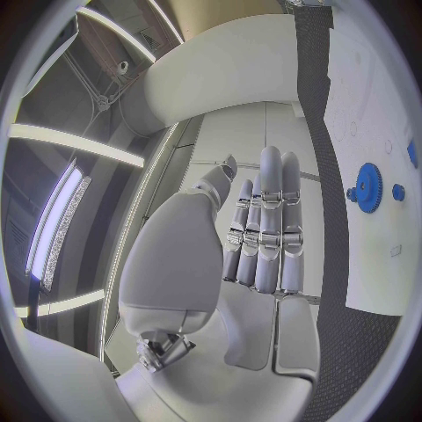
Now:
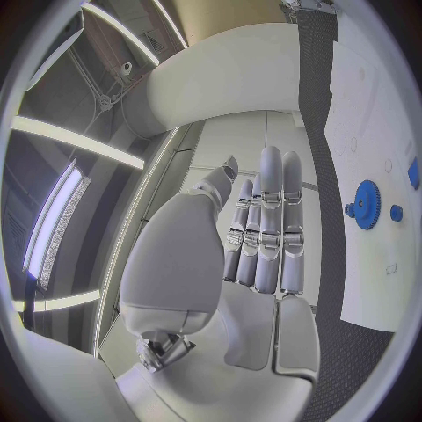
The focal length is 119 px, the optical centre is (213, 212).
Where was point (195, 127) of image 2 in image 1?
[194, 122]
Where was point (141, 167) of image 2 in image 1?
[142, 165]
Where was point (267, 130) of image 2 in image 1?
[267, 122]
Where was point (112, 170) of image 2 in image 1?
[113, 170]
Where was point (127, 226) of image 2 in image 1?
[130, 224]
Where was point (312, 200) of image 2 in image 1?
[313, 191]
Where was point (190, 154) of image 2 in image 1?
[190, 149]
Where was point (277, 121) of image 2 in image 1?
[276, 113]
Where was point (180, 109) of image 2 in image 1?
[178, 105]
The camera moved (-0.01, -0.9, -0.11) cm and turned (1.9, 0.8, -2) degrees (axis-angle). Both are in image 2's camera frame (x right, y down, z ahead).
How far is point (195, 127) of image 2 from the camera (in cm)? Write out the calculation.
In image 1: (194, 122)
Lens distortion: too large to triangulate
Estimated depth ≈ 226.2 cm
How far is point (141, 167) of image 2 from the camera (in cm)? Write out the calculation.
In image 1: (142, 165)
Lens distortion: too large to triangulate
Estimated depth ≈ 126.8 cm
